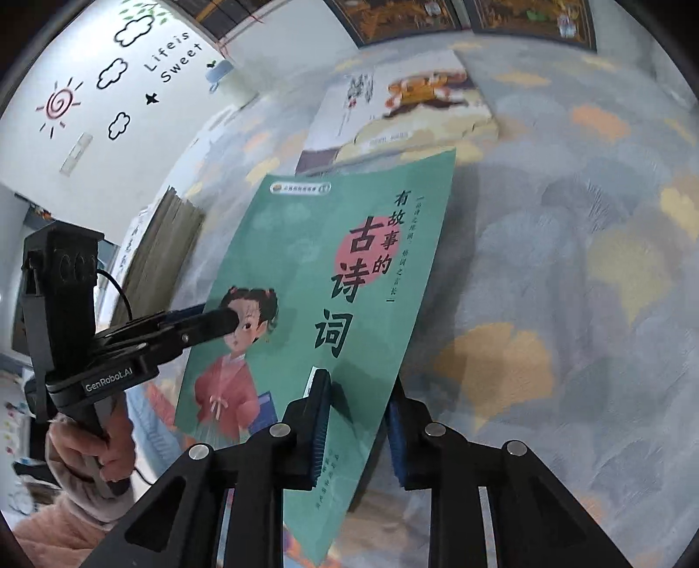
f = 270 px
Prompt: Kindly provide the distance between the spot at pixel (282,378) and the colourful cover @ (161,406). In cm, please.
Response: 19.4 cm

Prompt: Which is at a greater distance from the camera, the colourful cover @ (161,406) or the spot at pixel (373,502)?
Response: The colourful cover @ (161,406)

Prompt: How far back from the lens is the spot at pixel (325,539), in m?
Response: 0.109 m

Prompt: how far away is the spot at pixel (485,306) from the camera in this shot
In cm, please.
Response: 11.6 cm

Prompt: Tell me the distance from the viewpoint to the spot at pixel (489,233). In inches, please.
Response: 4.9 in

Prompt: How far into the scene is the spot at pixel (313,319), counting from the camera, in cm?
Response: 15.3 cm

